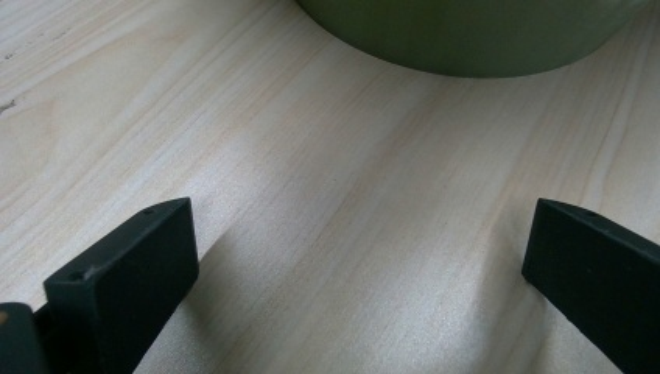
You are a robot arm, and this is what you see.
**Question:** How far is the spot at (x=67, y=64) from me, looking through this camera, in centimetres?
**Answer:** 13.2 centimetres

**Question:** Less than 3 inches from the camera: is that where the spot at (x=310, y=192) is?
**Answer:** Nope

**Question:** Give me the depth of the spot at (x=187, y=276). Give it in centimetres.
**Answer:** 7.8 centimetres

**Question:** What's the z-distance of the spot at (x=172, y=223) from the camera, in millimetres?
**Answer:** 72 millimetres

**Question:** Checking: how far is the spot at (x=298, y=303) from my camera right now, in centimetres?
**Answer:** 9.4 centimetres

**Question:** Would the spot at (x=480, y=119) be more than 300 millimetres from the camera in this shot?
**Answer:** Nope

